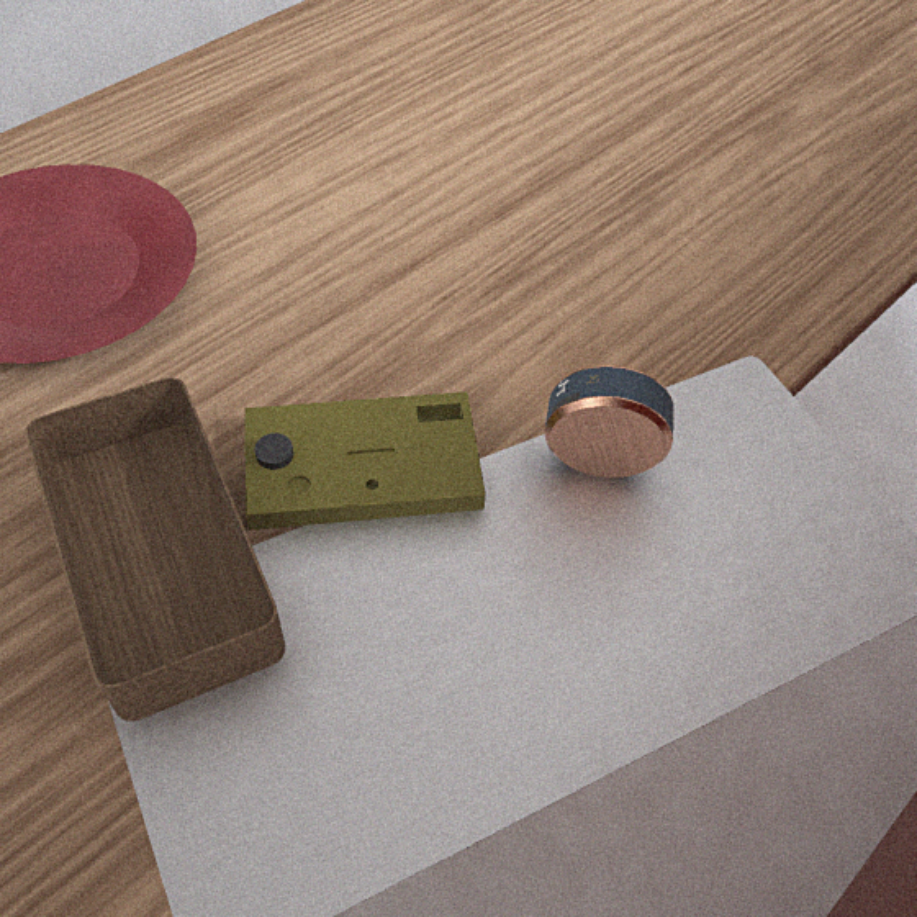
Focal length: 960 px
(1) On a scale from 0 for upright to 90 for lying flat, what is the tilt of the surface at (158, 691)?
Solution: 0 deg
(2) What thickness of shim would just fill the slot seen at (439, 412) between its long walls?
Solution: 15 mm
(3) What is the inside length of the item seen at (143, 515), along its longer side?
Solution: 200 mm
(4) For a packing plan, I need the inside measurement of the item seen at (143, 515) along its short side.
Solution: 101 mm
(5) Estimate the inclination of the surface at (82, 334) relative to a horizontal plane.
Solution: 16 deg
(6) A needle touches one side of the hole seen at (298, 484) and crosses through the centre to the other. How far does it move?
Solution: 15 mm
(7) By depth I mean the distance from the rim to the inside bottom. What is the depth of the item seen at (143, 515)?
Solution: 48 mm
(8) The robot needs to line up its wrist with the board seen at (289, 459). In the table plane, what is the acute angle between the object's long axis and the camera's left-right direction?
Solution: 8 deg
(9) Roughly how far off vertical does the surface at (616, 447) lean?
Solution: 0 deg
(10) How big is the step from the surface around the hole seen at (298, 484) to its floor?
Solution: 4 mm
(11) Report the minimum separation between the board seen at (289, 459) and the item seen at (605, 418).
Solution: 47 mm
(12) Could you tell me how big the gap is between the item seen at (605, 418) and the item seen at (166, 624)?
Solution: 208 mm
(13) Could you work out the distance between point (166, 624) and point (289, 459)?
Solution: 132 mm
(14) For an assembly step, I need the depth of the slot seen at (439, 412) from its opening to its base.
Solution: 13 mm
